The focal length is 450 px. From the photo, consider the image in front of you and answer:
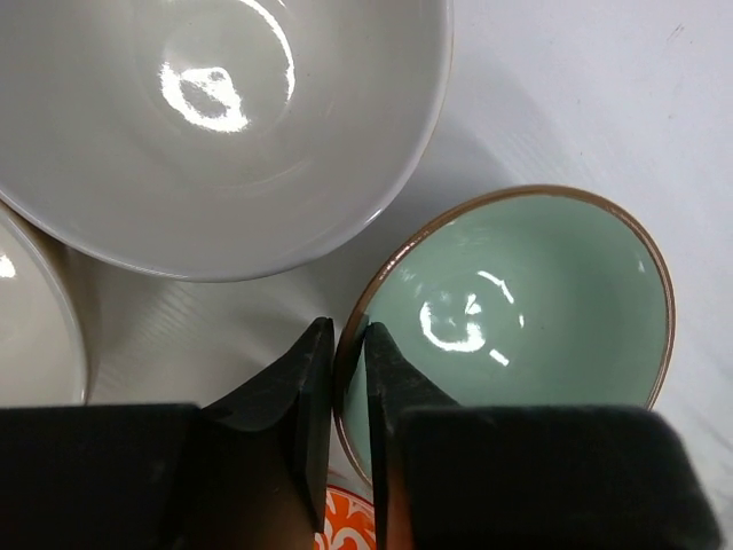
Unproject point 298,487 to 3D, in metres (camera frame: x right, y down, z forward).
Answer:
(-0.013, 0.036, 0.079)

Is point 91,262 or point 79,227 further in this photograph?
point 91,262

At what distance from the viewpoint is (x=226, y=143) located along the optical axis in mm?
159

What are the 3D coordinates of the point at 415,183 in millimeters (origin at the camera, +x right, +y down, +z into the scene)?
(18, -39, 181)

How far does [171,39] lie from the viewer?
0.482 feet

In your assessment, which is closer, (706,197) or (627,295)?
(627,295)

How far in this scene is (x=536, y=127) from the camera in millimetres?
185

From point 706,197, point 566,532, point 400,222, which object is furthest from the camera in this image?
point 706,197

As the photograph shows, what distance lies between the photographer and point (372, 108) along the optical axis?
133mm

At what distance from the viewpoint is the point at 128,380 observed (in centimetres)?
17.8

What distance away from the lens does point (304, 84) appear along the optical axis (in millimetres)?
158

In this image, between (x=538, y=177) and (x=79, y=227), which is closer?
(x=79, y=227)

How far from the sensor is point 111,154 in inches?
5.15

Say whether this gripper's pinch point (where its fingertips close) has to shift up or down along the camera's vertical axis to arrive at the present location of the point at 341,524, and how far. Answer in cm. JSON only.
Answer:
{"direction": "down", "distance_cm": 8.9}

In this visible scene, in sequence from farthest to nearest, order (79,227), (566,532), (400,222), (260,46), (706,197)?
(706,197) → (400,222) → (260,46) → (79,227) → (566,532)

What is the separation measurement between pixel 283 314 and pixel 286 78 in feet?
0.294

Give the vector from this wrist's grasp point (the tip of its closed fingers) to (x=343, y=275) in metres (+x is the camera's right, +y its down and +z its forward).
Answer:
(-0.005, -0.019, 0.036)

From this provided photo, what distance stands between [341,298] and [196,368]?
0.066 metres

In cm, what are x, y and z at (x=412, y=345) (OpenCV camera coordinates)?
(1.8, 2.7, 18.9)

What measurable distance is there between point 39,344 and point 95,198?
0.087m

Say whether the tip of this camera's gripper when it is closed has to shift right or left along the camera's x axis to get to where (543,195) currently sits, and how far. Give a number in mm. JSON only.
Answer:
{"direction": "right", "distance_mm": 69}

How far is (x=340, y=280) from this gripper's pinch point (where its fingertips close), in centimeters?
4.0

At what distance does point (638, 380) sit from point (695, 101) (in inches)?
5.06

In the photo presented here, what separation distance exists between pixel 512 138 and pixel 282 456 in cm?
16.3

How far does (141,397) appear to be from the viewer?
7.14 inches

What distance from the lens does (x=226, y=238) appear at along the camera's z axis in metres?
0.123

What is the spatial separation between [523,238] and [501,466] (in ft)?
0.530
